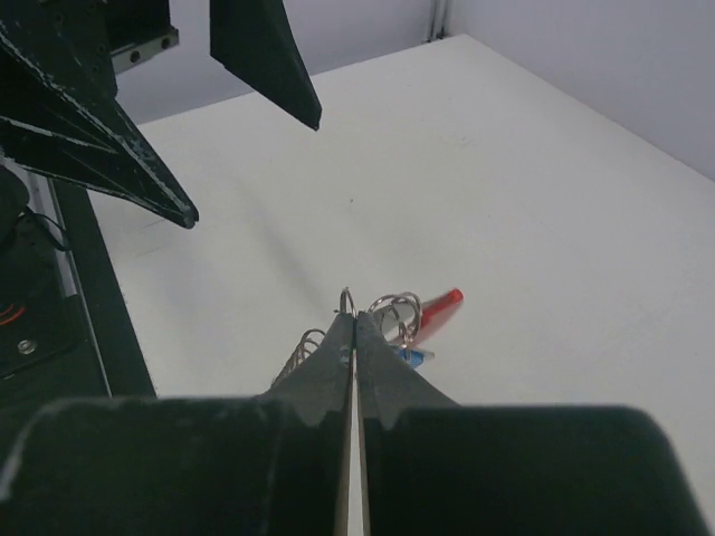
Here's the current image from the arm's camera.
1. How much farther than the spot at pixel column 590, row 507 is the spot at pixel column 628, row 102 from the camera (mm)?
587 mm more distance.
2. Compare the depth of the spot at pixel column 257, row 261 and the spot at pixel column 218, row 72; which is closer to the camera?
The spot at pixel column 257, row 261 is closest.
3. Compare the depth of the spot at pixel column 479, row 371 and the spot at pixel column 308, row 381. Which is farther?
The spot at pixel column 479, row 371 is farther.
